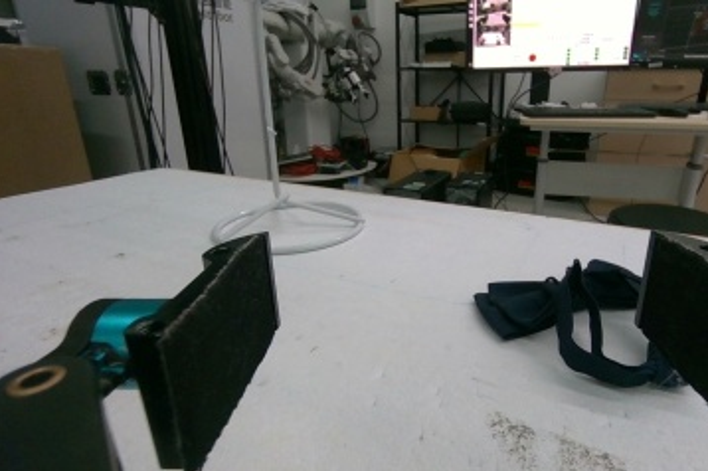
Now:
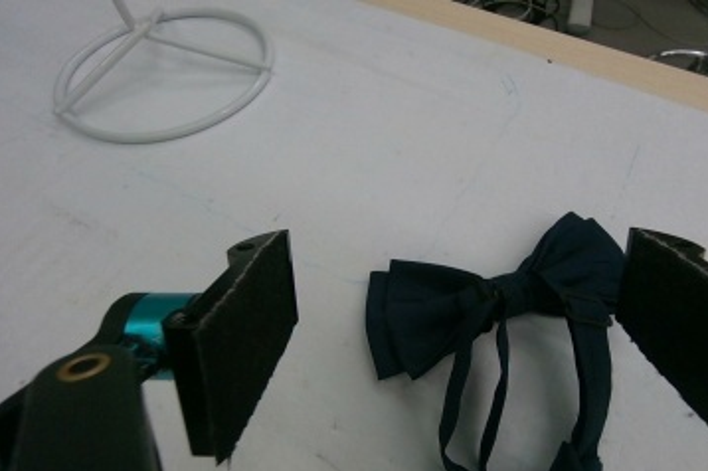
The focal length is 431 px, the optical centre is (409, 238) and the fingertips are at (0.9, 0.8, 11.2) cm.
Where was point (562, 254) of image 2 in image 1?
[596, 280]
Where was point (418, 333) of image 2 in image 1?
[523, 310]
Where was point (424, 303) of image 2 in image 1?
[522, 295]
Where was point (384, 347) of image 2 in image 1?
[503, 320]
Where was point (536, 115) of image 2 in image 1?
[552, 236]
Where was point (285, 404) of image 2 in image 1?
[437, 357]
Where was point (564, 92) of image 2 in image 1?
[565, 227]
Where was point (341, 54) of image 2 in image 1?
[408, 218]
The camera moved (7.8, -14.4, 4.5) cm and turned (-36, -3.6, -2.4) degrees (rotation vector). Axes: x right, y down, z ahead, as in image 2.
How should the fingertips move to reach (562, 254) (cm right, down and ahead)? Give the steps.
In image 1: (596, 280)
Lens distortion: small
With the camera's turn undone = (596, 280) rotated by (36, 3.6, 2.4) degrees = (665, -8)
Parallax in y = -8 - 254 = -262 px
Pixels from centre = -8 - 238 = -246 px
Depth = (focal length · move down - pixels from centre · move ahead) / parallax = (431 · (-14.4) - (-246) · 4.5) / (-262) = (-6206.4 - (-1107)) / (-262) = -5099.4 / (-262) = 19.5 cm
Right of the camera = (x - centre x) · depth / focal length = (562 - 409) · 19.5 / 431 = 6.9 cm
Down from the camera = (y - centre y) · depth / focal length = (254 - 238) · 19.5 / 431 = 0.7 cm
Offset = (right, down, depth) - fingertips = (6.9, 0.7, 19.5) - (0.9, 0.8, 11.2) = (6.0, -0.1, 8.3) cm
Between the fingers? no
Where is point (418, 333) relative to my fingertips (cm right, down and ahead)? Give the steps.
In image 1: (523, 310)
Lens distortion: small
With the camera's turn undone = (523, 310) rotated by (36, 3.6, 2.4) degrees = (569, 28)
Parallax in y = 28 - 333 = -305 px
Pixels from centre = 28 - 238 = -210 px
Depth = (focal length · move down - pixels from centre · move ahead) / parallax = (431 · (-14.4) - (-210) · 4.5) / (-305) = (-6206.4 - (-945)) / (-305) = -5261.4 / (-305) = 17.3 cm
Right of the camera = (x - centre x) · depth / focal length = (418 - 409) · 17.3 / 431 = 0.4 cm
Down from the camera = (y - centre y) · depth / focal length = (333 - 238) · 17.3 / 431 = 3.8 cm
Offset = (right, down, depth) - fingertips = (0.4, 3.8, 17.3) - (0.9, 0.8, 11.2) = (-0.5, 3.0, 6.1) cm
Between the fingers? no
